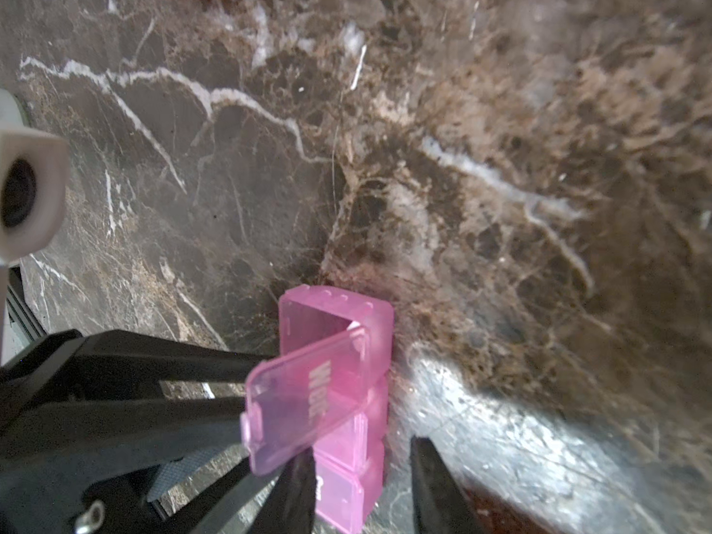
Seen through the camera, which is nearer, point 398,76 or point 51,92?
point 398,76

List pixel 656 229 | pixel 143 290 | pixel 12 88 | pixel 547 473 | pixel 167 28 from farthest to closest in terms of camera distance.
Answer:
pixel 12 88, pixel 143 290, pixel 167 28, pixel 547 473, pixel 656 229

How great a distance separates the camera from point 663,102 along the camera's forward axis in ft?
0.23

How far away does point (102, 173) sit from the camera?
0.23m

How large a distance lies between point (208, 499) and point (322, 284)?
0.261 ft

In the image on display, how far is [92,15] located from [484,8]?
0.733 feet

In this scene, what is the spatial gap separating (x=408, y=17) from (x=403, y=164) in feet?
0.13

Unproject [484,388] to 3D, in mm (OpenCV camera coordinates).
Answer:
(42, 37, 106)

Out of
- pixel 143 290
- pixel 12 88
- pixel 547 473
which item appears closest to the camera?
pixel 547 473

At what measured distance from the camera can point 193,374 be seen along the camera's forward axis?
0.13 m

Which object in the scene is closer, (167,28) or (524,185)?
(524,185)

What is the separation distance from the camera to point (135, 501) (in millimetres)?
104

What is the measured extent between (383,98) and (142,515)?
5.81 inches

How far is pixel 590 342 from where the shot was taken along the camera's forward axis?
0.283 feet

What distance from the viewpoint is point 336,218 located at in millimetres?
125

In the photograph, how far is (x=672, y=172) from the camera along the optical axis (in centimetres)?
7.1

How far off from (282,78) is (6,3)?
0.968 feet

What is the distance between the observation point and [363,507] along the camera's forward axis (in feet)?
0.41

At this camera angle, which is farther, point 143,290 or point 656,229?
point 143,290

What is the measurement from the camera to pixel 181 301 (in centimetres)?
20.2

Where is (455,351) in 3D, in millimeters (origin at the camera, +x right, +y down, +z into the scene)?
(34, 27, 109)

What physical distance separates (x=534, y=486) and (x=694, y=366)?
2.22 inches

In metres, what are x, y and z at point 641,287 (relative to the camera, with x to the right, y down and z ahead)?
(0.070, 0.005, 0.078)
